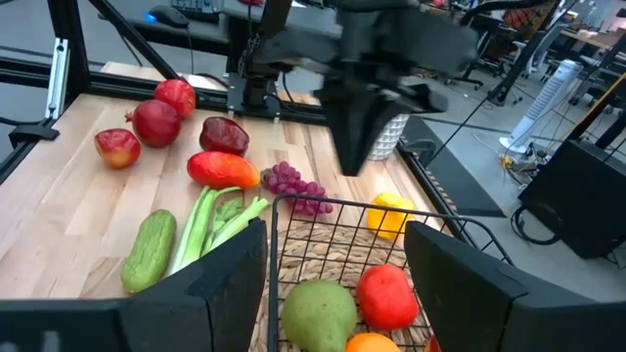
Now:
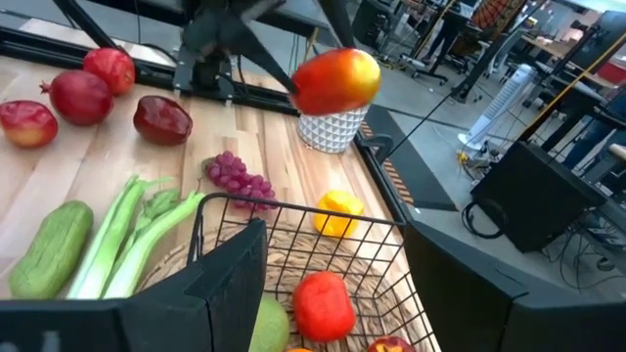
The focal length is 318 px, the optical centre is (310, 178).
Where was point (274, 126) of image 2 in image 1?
[319, 138]
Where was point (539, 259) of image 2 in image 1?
[605, 266]
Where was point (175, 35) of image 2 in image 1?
[223, 64]
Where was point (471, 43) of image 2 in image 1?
[506, 44]
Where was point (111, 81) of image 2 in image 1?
[178, 107]
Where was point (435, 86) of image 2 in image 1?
[470, 91]
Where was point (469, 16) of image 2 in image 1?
[501, 17]
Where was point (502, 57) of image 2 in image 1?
[541, 55]
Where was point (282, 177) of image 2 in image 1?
[331, 184]
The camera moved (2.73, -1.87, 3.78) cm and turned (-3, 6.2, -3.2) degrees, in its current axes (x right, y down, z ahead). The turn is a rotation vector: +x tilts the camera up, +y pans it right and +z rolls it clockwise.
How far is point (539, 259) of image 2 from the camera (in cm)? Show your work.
Match in image 1: (605, 266)
Lens distortion: small
With the camera's turn undone = (605, 266) rotated by (3, -6.2, 3.2) degrees = (539, 255)
Parallax in y = 255 - 259 = -4 px, too small to triangulate
Estimated depth: about 222.1 cm
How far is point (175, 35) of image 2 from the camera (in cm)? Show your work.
Match in image 1: (223, 64)
Lens distortion: small
With the camera's turn undone = (223, 64) rotated by (3, -6.2, 3.2) degrees = (190, 34)
Parallax in x = 190 - 175 = 15 px
Pixels from centre = 190 - 310 = -120 px
Depth = (focal length * move right - pixels from centre * move ahead) / parallax = (318 * 2.73 - (-120) * 3.78) / 15 = (868.14 - (-453.6)) / 15 = 1321.74 / 15 = 88.1 cm
